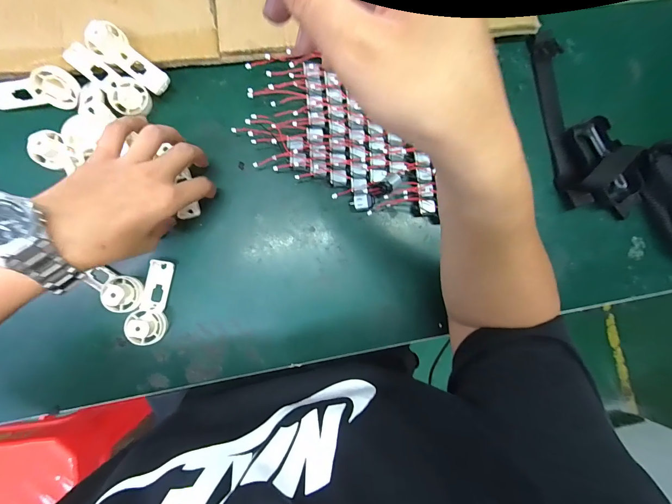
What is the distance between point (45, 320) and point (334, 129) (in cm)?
39.9

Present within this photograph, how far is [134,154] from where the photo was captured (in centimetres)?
27.4

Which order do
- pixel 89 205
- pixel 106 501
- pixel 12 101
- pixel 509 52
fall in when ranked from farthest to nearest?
pixel 509 52, pixel 12 101, pixel 89 205, pixel 106 501

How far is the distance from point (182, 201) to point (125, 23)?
24.5 cm

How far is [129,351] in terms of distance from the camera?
349mm

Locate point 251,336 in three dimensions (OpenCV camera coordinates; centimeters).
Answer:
(-10.0, 10.0, 36.4)

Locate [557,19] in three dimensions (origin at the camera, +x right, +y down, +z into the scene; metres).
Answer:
(0.295, -0.310, 0.410)

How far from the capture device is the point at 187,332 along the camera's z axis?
35.5 cm

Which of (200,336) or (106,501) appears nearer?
(106,501)

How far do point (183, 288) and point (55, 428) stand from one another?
595mm

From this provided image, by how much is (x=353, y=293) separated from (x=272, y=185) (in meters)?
0.165

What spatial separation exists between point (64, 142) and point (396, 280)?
1.316ft

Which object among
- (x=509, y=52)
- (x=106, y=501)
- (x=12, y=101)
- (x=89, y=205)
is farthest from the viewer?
(x=509, y=52)

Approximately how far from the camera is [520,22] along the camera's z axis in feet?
1.231

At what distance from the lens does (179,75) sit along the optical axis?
14.41 inches

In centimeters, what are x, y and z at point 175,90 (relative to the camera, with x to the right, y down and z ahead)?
(-19.2, -19.3, 36.8)

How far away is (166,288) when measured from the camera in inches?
13.97

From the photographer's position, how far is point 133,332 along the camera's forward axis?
1.069 ft

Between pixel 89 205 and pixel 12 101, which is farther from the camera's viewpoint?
pixel 12 101

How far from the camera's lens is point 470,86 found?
0.130 m

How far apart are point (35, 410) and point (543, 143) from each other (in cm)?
68.3

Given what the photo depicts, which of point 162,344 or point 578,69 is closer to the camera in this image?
point 162,344

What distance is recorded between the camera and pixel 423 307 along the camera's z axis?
38.2 cm
